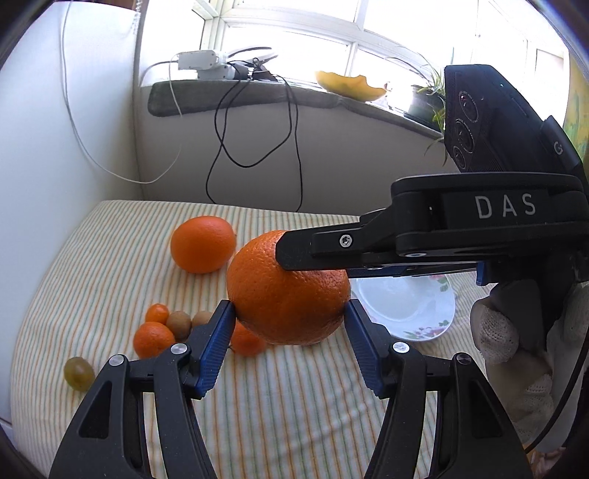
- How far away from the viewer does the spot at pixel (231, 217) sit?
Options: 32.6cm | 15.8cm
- 32.6cm
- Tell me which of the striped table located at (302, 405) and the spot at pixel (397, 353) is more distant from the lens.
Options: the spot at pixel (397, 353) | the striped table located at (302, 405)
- the striped table located at (302, 405)
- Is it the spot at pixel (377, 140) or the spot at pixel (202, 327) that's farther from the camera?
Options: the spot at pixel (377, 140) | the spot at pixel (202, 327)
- the spot at pixel (377, 140)
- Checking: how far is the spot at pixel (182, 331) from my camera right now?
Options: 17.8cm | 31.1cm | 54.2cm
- 17.8cm
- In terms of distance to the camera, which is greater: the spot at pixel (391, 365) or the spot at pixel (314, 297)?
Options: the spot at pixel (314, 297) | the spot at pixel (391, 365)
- the spot at pixel (314, 297)
